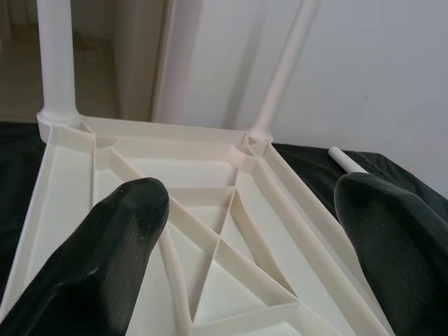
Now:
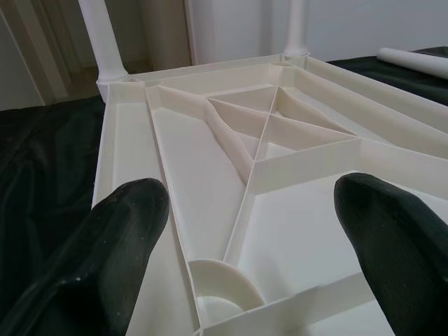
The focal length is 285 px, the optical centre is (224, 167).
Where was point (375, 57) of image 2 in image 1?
[326, 151]
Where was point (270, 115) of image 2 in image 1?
[221, 239]
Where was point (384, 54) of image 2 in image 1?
[334, 154]
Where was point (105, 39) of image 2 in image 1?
[62, 78]
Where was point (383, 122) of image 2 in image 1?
[322, 265]
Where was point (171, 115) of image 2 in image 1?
hidden
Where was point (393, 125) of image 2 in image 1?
[331, 273]
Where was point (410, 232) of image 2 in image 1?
on the gripper
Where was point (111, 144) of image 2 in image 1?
[34, 235]
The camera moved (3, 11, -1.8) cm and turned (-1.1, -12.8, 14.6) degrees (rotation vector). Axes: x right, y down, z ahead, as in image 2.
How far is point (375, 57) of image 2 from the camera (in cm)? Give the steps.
Same point in image 1: (326, 151)
Lens distortion: small
Without the rotation = (326, 151) rotated by (1.1, 12.8, -14.6) degrees = (396, 107)
Shift in y = 107 - 57 = 50 px
Pixels from centre = 107 - 167 = -60 px
Depth = (focal length * move down - pixels from centre * move ahead) / shift = (285 * 11 - (-60) * (-1.8)) / 50 = (3135 - 108) / 50 = 3027 / 50 = 60.5 cm
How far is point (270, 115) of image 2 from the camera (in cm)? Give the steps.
Same point in image 1: (221, 239)
Lens distortion: small
Without the rotation = (221, 239) rotated by (1.1, 12.8, -14.6) degrees = (303, 225)
Shift in y = 225 - 115 = 110 px
Pixels from centre = 225 - 167 = 58 px
Depth = (focal length * move down - pixels from centre * move ahead) / shift = (285 * 11 - 58 * (-1.8)) / 110 = (3135 - (-104.4)) / 110 = 3239.4 / 110 = 29.4 cm
